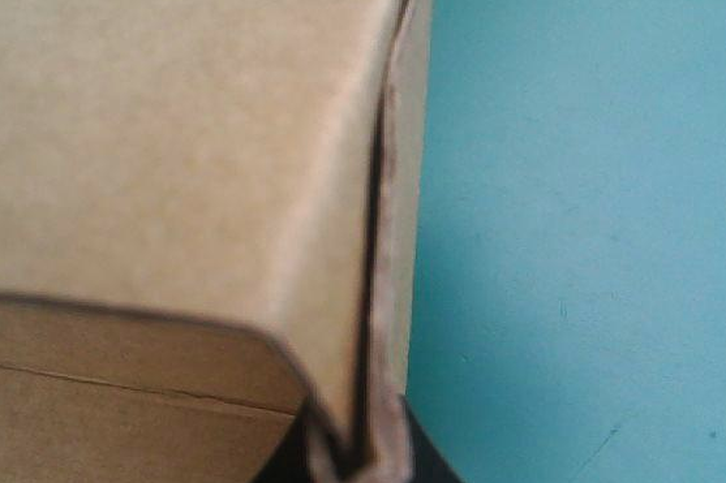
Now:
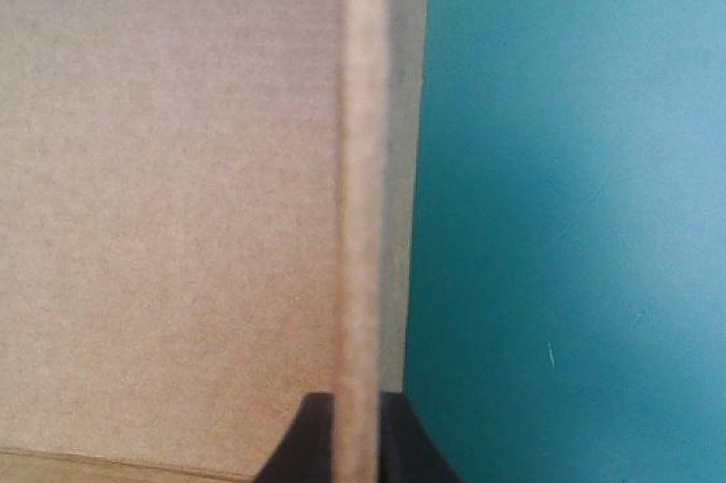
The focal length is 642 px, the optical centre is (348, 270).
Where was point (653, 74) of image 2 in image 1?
[682, 68]
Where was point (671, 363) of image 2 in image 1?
[675, 324]
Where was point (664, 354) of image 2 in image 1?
[669, 316]
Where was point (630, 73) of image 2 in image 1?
[662, 64]
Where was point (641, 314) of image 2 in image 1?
[653, 279]
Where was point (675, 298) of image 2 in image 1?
[684, 268]
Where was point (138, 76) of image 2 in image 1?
out of view
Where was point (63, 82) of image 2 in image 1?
out of view
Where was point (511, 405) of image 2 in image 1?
[526, 354]
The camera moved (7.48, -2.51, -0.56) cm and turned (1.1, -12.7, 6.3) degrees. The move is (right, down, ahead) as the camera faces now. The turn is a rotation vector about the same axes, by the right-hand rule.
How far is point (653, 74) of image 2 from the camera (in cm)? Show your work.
Same point in image 1: (682, 68)
Lens distortion: small
Without the rotation = (682, 68) rotated by (-1.1, 12.7, -6.3) degrees = (857, 2)
Disparity in x = 857 - 653 = 204 px
Pixels from centre = 857 - 348 = 509 px
Depth = (focal length * move right - pixels from centre * move ahead) / disparity = (642 * 7.48 - 509 * (-0.56)) / 204 = (4802.16 - (-285.04)) / 204 = 5087.2 / 204 = 24.9 cm
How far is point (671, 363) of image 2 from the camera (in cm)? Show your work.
Same point in image 1: (675, 324)
Lens distortion: small
Without the rotation = (675, 324) rotated by (-1.1, 12.7, -6.3) degrees = (887, 295)
Disparity in x = 887 - 671 = 216 px
Pixels from centre = 887 - 348 = 539 px
Depth = (focal length * move right - pixels from centre * move ahead) / disparity = (642 * 7.48 - 539 * (-0.56)) / 216 = (4802.16 - (-301.84)) / 216 = 5104 / 216 = 23.6 cm
